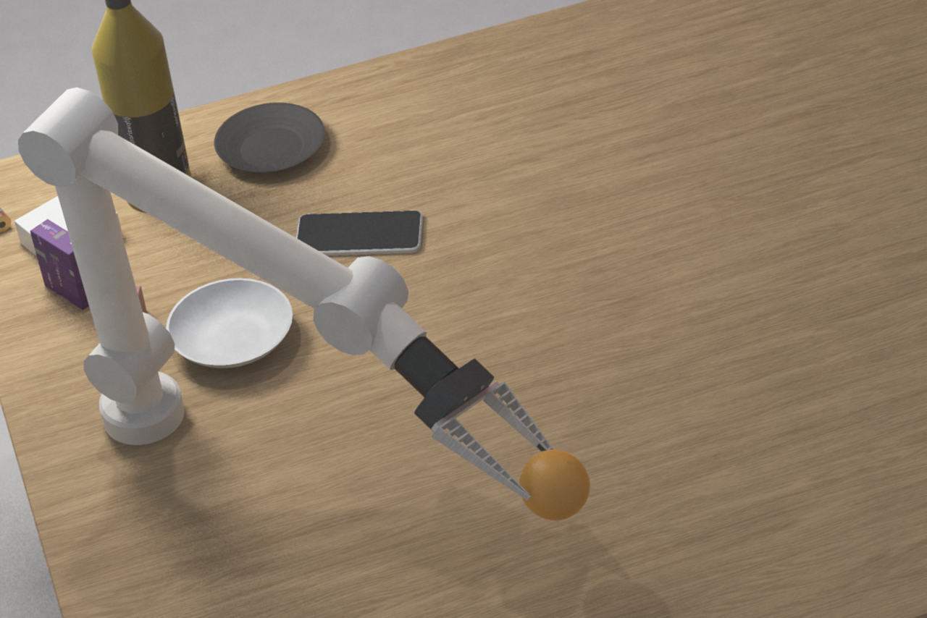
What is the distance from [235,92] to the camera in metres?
4.193

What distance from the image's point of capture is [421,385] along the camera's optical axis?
2376mm

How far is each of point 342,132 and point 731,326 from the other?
0.627 meters

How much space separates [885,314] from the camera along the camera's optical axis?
2682 millimetres

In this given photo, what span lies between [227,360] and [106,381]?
185mm

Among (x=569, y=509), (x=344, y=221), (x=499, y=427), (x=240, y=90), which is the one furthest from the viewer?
(x=240, y=90)

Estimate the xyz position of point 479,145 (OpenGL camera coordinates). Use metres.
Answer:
(0.020, 0.212, -2.973)

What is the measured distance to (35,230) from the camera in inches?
109.16

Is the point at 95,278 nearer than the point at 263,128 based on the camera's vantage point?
Yes

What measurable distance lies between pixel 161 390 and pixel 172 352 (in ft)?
0.166

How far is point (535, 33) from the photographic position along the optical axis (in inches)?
123.71

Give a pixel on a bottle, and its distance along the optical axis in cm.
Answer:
[139,84], 278.6 cm

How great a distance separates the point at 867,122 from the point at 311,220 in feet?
2.370

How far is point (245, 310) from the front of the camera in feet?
9.066

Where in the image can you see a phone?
(362,232)

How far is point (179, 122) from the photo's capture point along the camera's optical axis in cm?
287.5

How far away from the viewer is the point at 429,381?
237.1cm

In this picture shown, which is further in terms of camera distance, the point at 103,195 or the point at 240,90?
the point at 240,90

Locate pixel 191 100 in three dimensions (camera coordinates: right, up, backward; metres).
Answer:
(-0.495, 0.380, -4.187)
